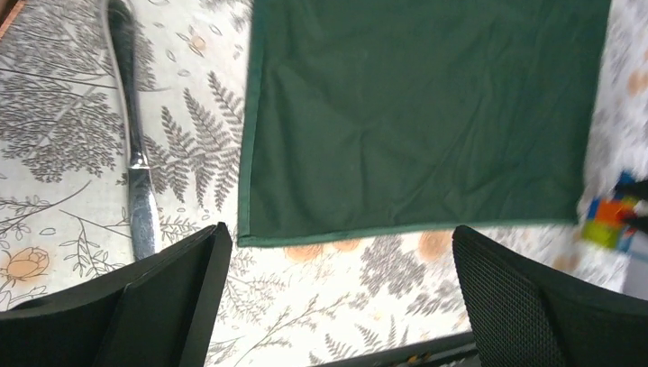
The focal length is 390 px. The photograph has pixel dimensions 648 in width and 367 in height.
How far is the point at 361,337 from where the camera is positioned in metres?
0.36

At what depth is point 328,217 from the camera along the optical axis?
316 millimetres

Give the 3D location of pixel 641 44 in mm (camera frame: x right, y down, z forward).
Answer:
(472, -206, 544)

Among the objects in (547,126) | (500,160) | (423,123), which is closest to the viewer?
(423,123)

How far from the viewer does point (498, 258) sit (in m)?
0.10

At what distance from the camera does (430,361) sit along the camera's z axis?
1.365 ft

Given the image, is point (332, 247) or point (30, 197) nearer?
point (30, 197)

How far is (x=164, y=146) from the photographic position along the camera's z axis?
24.9 centimetres

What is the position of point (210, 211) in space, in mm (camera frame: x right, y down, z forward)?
(-77, 19, 270)

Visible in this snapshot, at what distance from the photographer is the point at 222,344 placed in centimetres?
28.9

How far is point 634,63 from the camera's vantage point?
1.776 feet

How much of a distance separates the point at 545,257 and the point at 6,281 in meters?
0.55

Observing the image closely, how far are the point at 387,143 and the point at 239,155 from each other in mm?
131

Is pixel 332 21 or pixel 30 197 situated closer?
pixel 30 197

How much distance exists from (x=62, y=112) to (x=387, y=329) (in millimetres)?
312

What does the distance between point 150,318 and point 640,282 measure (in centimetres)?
87.1

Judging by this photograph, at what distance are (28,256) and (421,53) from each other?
0.32 meters

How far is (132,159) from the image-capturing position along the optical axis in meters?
0.24

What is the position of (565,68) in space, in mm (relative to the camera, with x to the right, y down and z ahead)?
(296, -140, 454)

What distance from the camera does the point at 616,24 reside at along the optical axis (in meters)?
0.50

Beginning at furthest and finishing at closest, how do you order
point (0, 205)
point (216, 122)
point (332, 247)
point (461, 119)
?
point (461, 119) > point (332, 247) > point (216, 122) > point (0, 205)

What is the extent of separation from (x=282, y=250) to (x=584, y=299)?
0.25 meters
